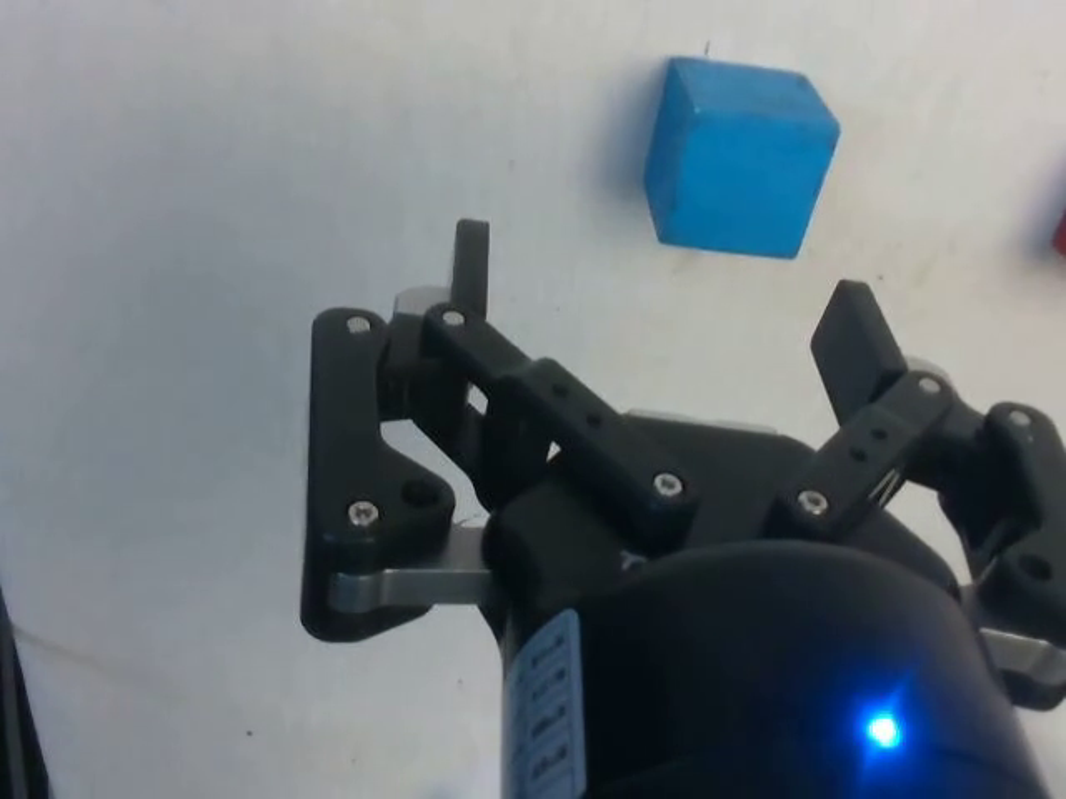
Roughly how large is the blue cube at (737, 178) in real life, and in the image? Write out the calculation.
Physical size ≈ 6.7 cm
Edge pixels: (725, 252), (756, 66)
Apparent size = sqrt((756 - 725)^2 + (252 - 66)^2) = 189 px
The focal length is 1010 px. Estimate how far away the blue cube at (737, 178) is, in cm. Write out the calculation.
Depth = focal length * physical size / apparent size = 1010 * 6.7 / 189 = 35.8 cm
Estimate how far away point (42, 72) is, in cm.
35.7
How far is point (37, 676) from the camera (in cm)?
56.0
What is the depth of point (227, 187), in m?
0.386
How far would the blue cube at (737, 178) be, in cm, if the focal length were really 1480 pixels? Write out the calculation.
Depth = focal length * physical size / apparent size = 1480 * 6.7 / 189 = 52.5 cm
